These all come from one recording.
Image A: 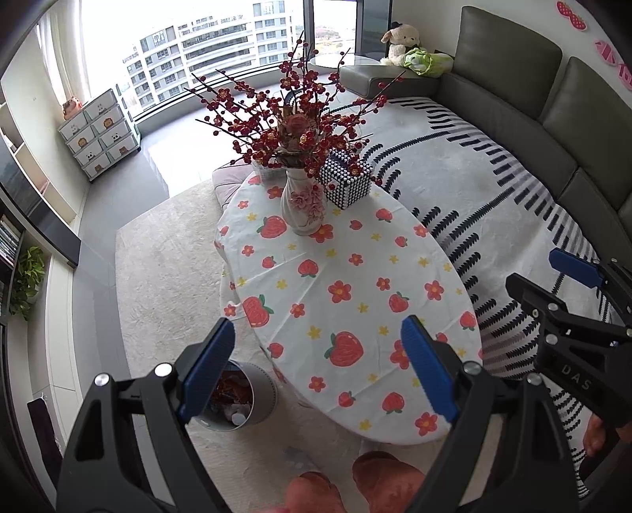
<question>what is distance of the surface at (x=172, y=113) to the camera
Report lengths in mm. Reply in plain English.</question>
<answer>Looks like 1927 millimetres.</answer>
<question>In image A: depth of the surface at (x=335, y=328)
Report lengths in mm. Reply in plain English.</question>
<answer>526 millimetres.</answer>
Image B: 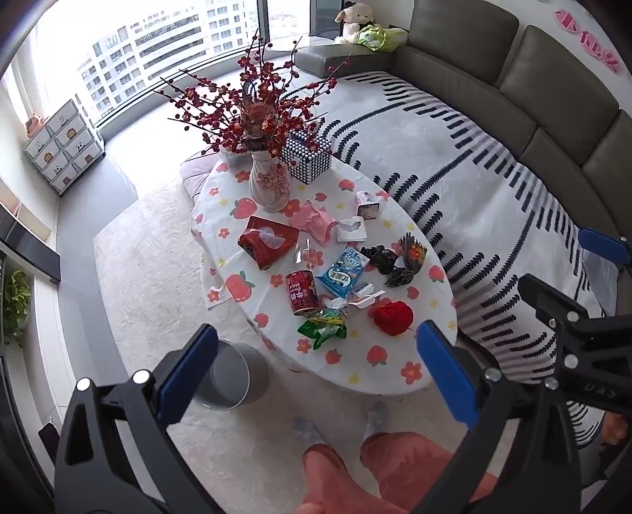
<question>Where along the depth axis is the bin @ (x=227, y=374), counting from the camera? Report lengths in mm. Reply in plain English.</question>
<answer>805 millimetres from the camera.</answer>
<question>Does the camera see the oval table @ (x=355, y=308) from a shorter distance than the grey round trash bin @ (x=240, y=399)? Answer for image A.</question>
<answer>Yes</answer>
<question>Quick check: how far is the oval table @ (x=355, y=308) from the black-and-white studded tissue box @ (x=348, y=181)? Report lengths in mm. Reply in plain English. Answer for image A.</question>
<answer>Approximately 319 millimetres.</answer>
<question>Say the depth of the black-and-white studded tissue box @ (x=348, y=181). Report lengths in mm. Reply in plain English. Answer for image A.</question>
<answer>Somewhere near 607 millimetres.</answer>
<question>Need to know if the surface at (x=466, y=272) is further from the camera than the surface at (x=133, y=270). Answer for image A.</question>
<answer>No</answer>
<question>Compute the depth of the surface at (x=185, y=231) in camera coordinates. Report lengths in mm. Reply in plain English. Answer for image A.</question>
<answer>I'd estimate 1177 millimetres.</answer>
